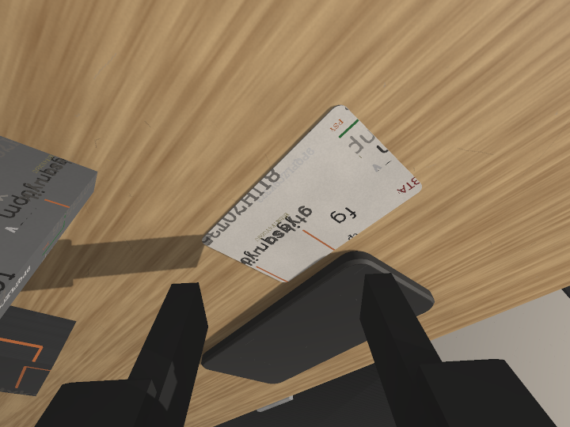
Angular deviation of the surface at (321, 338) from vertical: 90°
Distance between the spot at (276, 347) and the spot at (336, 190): 5 in
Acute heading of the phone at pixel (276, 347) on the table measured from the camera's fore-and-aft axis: 43°
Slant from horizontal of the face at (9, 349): 90°
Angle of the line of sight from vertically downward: 42°
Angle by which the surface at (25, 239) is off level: 90°
